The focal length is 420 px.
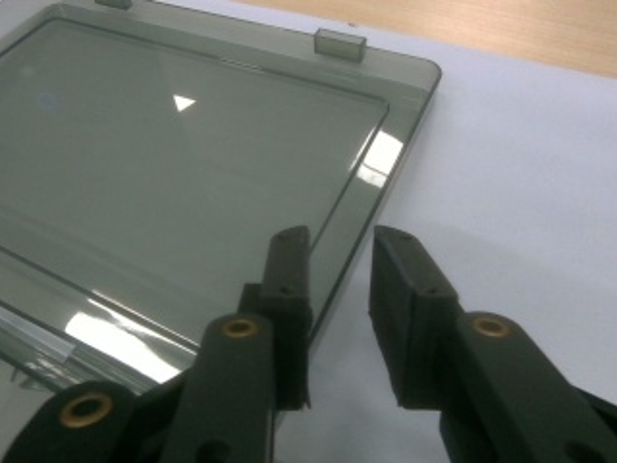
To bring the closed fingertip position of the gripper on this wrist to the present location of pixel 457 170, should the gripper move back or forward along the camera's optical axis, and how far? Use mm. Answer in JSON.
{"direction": "forward", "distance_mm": 32}

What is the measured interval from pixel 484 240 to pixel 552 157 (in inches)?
1.57

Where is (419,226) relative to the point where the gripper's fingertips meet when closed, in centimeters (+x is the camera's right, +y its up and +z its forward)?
(2.9, 0.8, 2.5)

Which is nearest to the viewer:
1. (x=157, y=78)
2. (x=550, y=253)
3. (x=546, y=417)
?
(x=546, y=417)

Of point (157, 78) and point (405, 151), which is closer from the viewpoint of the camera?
point (405, 151)

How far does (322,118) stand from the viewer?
157 millimetres

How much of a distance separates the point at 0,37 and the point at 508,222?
24.0 cm

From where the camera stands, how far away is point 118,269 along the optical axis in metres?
0.121

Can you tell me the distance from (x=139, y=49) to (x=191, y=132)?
5.8cm

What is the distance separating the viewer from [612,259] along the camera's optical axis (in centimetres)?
12.6

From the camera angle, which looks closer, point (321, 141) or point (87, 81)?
point (321, 141)

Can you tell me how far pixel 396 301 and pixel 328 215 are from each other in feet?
0.171

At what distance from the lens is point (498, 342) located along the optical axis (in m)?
0.065

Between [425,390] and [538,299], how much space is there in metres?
0.064

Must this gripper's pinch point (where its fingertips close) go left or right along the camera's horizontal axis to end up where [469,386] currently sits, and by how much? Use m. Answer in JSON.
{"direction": "right", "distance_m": 0.017}

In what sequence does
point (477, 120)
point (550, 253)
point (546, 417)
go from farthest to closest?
point (477, 120) → point (550, 253) → point (546, 417)

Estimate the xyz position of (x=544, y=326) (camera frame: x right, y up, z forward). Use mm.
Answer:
(67, -27, 120)

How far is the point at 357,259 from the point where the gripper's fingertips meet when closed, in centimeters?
1.5

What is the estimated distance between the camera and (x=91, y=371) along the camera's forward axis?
9.5 cm

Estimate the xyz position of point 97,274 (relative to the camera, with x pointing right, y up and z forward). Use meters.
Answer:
(-0.061, -0.013, 0.120)

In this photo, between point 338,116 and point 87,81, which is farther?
point 87,81

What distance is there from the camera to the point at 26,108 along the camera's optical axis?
17.4 centimetres

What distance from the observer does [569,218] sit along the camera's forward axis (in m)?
0.133

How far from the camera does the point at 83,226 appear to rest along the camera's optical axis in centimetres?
13.6

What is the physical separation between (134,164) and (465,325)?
0.128 m

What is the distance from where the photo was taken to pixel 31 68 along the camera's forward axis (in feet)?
0.607

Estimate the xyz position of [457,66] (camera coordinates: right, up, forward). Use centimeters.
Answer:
(5.8, 6.4, 16.4)
